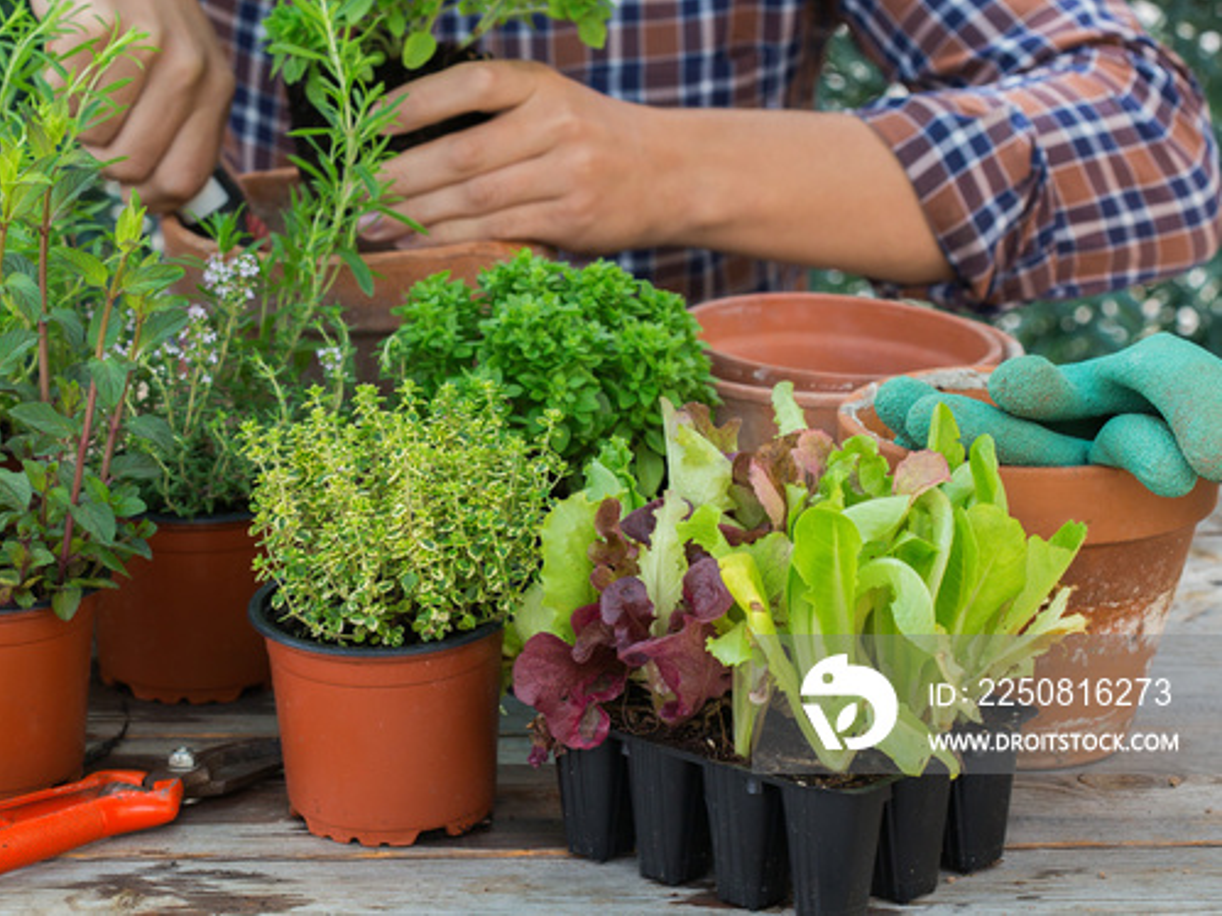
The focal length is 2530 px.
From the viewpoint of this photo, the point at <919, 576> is 102.2 cm away.
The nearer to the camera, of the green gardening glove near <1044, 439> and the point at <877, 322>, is the green gardening glove near <1044, 439>.
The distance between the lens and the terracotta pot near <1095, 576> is 114.1 cm.
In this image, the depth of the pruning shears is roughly 109.7 cm.
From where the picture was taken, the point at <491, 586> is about 108.7 cm away.
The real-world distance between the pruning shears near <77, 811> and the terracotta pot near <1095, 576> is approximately 46.7 cm.
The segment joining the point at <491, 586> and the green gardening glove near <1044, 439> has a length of 25.7 cm.
